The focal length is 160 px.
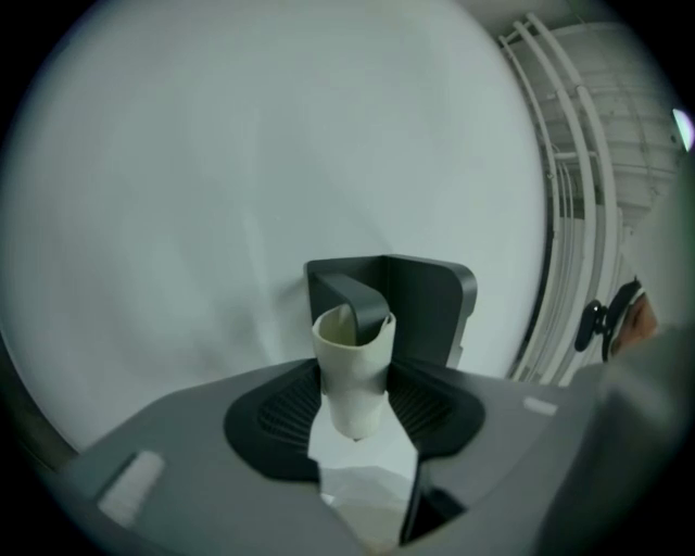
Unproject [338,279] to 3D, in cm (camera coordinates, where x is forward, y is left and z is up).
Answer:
(10.6, 0.7, -0.1)

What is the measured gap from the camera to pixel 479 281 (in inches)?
7.97

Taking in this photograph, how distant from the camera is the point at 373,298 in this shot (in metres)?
0.09

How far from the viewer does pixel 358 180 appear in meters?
0.13

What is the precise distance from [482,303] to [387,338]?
0.779 feet

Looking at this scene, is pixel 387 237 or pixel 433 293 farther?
pixel 387 237

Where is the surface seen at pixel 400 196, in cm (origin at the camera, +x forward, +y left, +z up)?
(14.3, -4.9, 7.9)

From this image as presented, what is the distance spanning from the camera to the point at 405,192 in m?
0.14

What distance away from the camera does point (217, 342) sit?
0.12 m

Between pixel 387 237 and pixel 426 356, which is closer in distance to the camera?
pixel 426 356

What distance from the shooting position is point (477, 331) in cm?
22.6

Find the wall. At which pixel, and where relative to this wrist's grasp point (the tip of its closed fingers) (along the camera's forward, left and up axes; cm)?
(218,197), offset (-1.2, 10.7, 11.6)

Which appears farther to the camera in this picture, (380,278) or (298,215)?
(380,278)

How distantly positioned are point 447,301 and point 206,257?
177 mm

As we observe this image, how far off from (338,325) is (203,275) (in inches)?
4.45

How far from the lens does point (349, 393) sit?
8.0cm

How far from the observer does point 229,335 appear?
11.9 cm

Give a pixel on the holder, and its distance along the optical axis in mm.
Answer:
[429,310], 110 mm

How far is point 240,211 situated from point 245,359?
129mm
